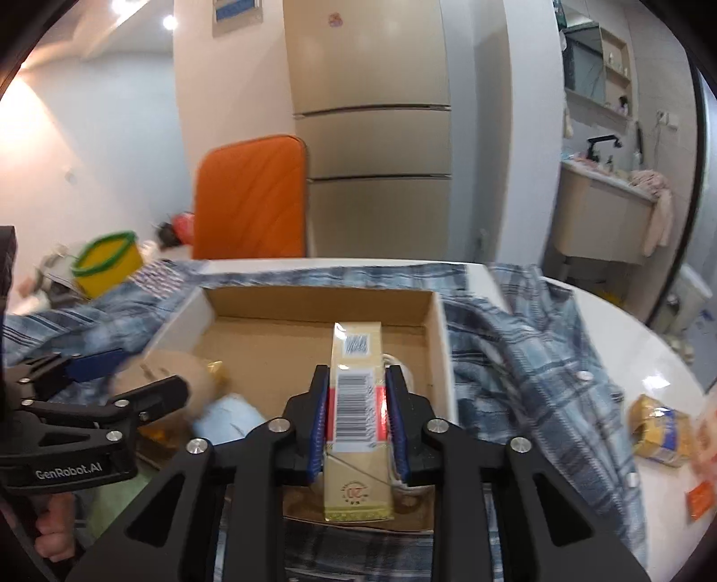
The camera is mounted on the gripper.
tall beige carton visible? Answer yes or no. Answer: Yes
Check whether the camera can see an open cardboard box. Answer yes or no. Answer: Yes
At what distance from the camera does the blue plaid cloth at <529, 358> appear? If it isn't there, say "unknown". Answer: 16.8 cm
